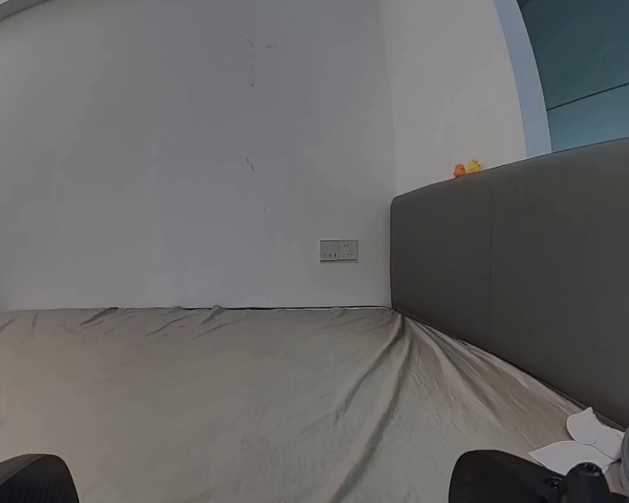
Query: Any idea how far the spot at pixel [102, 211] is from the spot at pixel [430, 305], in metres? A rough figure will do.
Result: approximately 1.44m
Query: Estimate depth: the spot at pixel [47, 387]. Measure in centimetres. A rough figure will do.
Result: approximately 53cm
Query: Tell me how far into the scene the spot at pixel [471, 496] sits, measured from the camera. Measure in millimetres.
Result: approximately 70mm
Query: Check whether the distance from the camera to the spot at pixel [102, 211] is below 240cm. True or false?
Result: true
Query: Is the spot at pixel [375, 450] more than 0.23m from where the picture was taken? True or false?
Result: true
